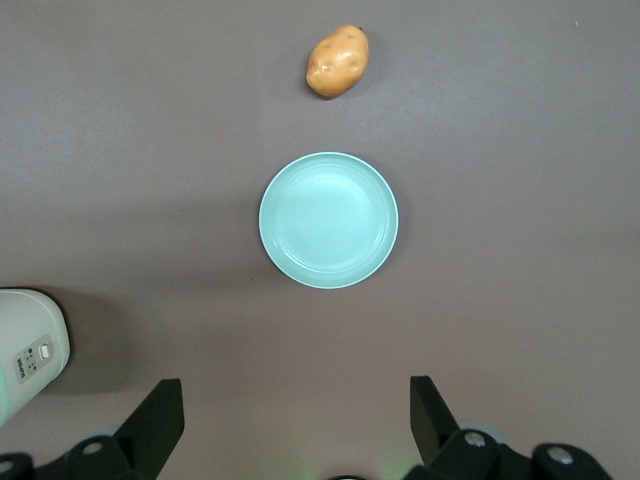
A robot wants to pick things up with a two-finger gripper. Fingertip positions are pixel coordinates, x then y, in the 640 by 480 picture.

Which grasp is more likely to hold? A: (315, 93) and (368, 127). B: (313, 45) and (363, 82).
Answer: B

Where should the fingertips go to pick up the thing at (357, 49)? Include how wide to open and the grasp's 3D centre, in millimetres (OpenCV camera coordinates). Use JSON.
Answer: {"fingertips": [[318, 35], [357, 92]], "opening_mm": 88, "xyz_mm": [18, -234, 509]}

